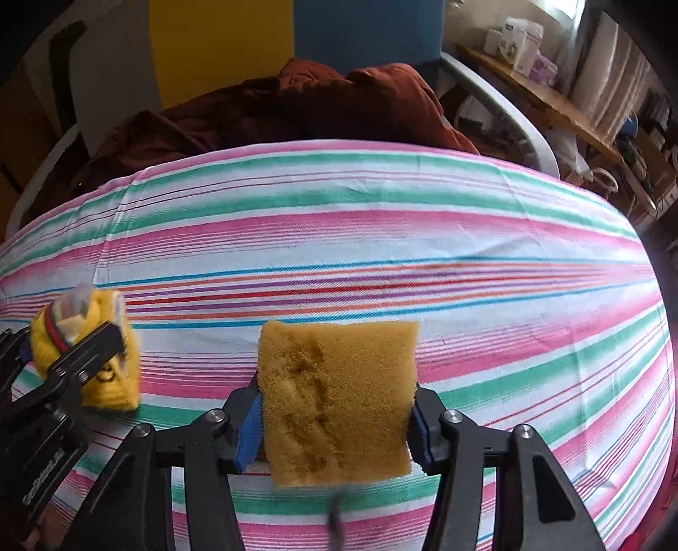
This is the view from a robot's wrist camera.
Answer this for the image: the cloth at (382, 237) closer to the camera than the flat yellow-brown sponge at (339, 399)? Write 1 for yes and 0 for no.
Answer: 0
